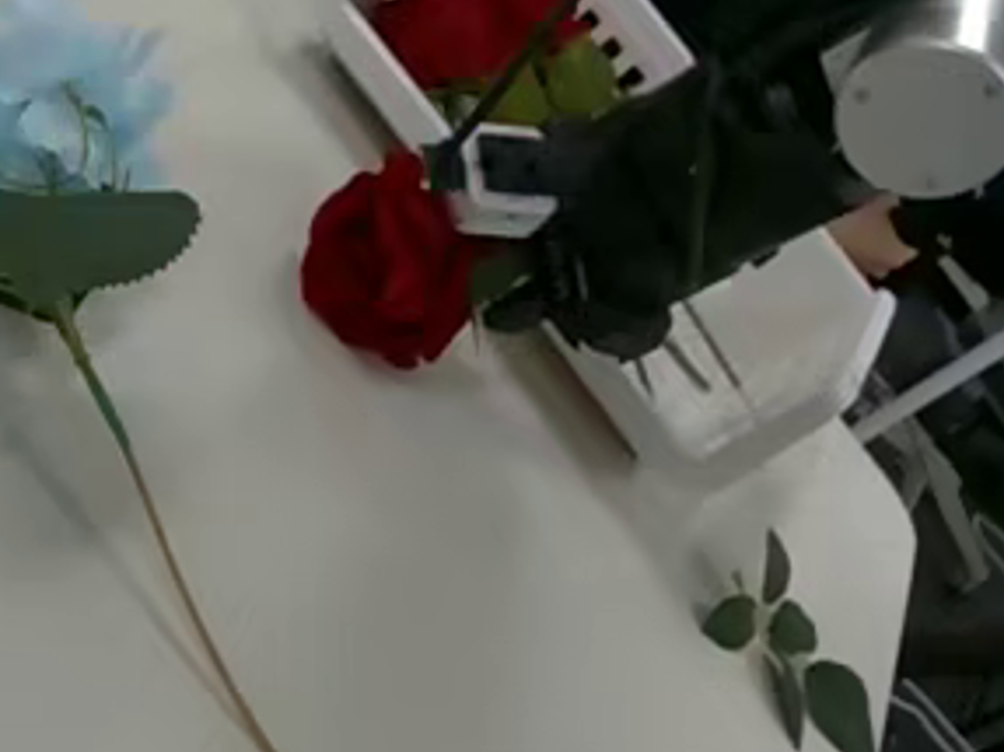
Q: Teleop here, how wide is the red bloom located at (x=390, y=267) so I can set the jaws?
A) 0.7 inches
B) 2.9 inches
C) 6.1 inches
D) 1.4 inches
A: B
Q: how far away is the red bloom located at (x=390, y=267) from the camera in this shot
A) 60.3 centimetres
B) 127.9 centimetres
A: A
